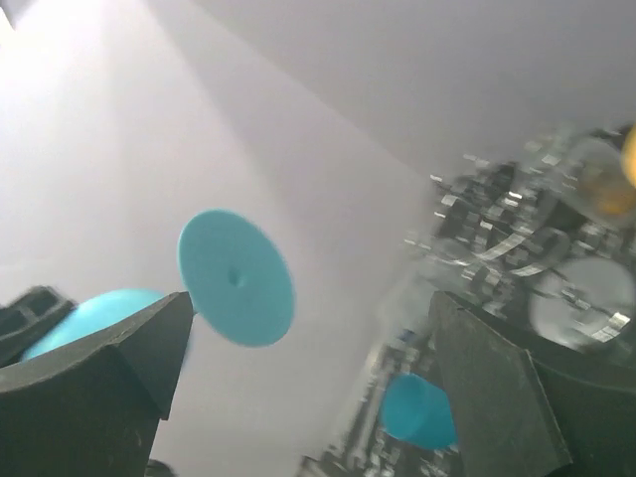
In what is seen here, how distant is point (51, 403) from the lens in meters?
0.071

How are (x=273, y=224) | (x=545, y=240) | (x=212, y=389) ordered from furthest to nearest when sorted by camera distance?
(x=273, y=224) > (x=212, y=389) > (x=545, y=240)

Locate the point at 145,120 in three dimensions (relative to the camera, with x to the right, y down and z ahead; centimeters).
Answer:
(-34.8, -23.8, 86.6)

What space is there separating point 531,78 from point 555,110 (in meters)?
0.082

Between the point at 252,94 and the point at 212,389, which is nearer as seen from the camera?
the point at 212,389

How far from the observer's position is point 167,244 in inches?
34.00

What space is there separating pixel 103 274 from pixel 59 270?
2.96 inches

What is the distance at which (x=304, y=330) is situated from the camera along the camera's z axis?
0.971m

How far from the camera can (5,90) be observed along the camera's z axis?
772 mm

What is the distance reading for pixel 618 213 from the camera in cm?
43.4

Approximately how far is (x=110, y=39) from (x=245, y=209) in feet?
1.406

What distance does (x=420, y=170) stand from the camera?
111.9cm

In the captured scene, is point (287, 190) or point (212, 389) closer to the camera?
point (212, 389)

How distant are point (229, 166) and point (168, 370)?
84.8 centimetres

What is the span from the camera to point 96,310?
0.258 metres

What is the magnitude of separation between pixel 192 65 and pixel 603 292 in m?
0.855

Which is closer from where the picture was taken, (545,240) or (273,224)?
(545,240)

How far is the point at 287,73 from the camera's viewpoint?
1.006m

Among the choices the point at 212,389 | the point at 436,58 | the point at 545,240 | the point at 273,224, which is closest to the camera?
the point at 545,240

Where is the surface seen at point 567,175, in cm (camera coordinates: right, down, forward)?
(24.8, -6.3, 42.6)

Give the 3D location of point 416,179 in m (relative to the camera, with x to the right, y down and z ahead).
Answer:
(0.260, -0.156, 1.138)

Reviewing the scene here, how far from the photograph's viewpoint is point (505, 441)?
0.090 m

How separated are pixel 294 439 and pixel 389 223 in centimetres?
55.5
